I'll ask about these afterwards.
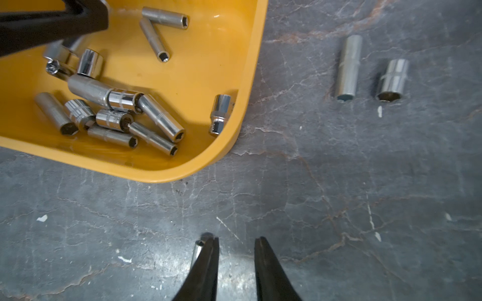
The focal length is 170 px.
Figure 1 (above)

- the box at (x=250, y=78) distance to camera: 0.09 meters
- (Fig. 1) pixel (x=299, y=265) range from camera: 0.13 meters
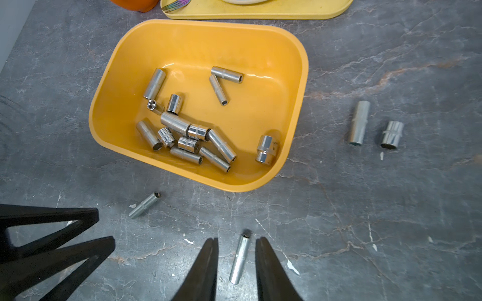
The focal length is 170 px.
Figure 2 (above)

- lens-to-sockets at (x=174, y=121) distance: 0.23 meters
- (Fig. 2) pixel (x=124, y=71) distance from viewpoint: 0.24 meters
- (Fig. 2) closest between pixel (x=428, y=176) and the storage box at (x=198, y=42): Pixel (x=428, y=176)
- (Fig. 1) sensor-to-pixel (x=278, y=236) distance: 0.13 meters
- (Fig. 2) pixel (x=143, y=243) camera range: 0.23 meters
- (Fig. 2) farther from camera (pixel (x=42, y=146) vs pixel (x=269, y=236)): Pixel (x=42, y=146)
